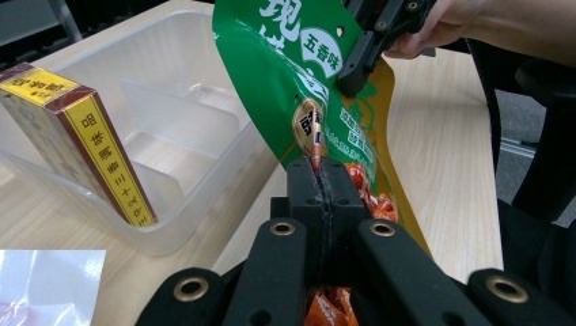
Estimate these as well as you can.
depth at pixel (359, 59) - 0.181 m
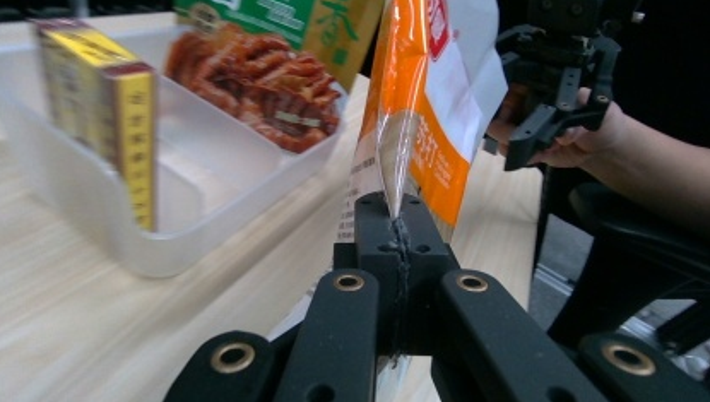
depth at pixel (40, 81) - 0.233 m
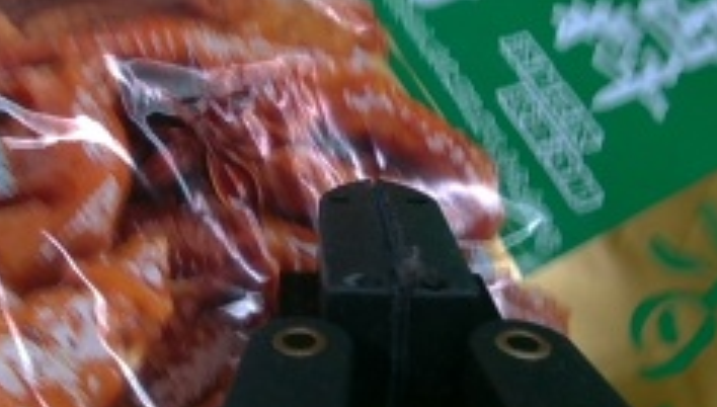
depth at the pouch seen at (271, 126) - 0.127 m
